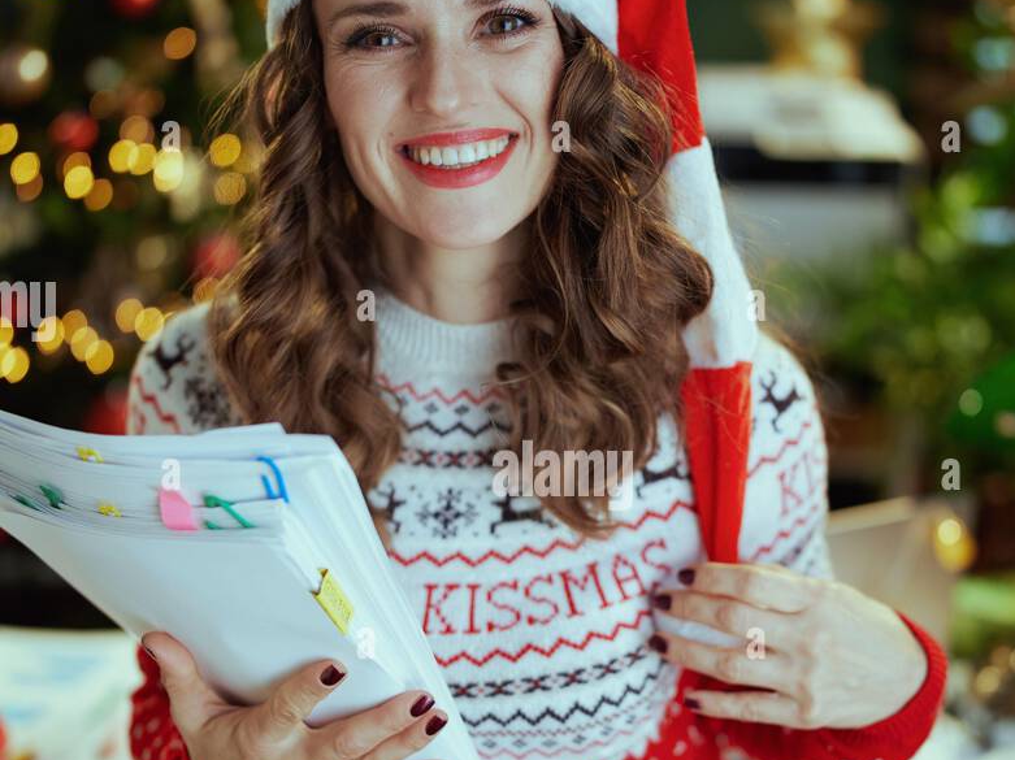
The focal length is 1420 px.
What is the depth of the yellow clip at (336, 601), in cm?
86.8
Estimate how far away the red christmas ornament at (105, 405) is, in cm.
298.2
